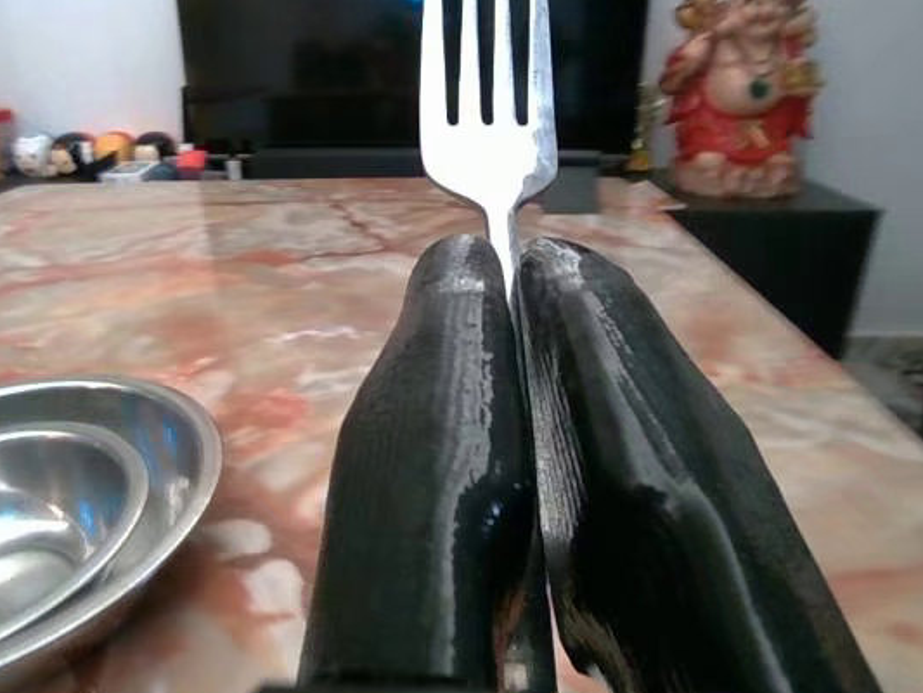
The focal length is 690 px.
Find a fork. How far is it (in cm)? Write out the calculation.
Position in the image: (496, 165)
Edge pixels: (419, 130), (553, 121)
Size in pixels = sqrt((553 - 419)^2 + (130 - 121)^2) = 134 px
Real size ≈ 2.4 cm
Depth = focal length * real size / size in pixels = 690 * 2.4 / 134 = 12.4 cm
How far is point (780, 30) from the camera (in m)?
1.449
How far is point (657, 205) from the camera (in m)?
0.790
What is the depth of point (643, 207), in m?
0.784
